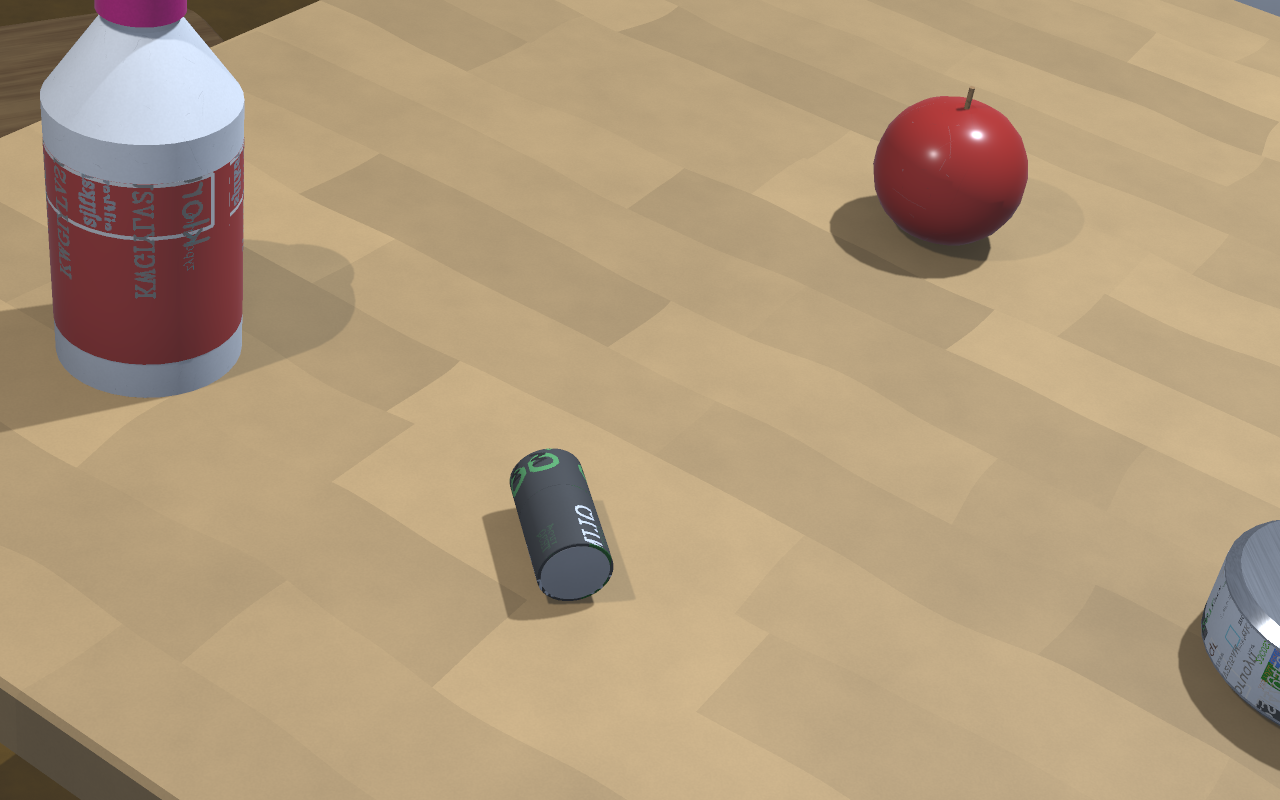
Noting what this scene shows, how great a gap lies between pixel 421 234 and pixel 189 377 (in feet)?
0.476

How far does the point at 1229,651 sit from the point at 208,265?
37.6cm

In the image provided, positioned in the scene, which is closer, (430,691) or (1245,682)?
(430,691)

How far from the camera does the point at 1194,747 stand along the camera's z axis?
0.617 meters

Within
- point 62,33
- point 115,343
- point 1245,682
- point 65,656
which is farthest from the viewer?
point 62,33

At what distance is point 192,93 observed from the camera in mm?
633

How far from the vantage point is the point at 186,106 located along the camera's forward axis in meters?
0.632

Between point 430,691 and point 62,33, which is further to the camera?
point 62,33

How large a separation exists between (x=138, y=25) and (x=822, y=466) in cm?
29.0

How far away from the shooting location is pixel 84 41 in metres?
0.632

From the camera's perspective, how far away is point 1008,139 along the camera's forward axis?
818 millimetres

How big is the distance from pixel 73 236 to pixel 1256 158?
23.56 inches

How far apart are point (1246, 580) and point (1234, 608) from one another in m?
0.011

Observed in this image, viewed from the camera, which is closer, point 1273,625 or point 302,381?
point 1273,625

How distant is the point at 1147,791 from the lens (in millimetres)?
598

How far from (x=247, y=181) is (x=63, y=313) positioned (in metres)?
0.155

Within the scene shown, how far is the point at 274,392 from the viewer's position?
70.1 cm

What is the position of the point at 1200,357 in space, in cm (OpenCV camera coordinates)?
(23.9, -1.8, 80.5)

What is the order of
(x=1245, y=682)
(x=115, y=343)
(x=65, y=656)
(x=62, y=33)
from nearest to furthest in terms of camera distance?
(x=65, y=656), (x=1245, y=682), (x=115, y=343), (x=62, y=33)

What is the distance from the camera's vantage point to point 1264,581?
0.634 meters

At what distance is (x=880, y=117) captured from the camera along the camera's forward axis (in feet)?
3.090

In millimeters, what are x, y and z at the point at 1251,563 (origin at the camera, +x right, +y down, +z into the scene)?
(207, 55, 641)

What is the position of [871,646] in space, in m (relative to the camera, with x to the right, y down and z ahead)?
(0.078, 0.083, 0.634)
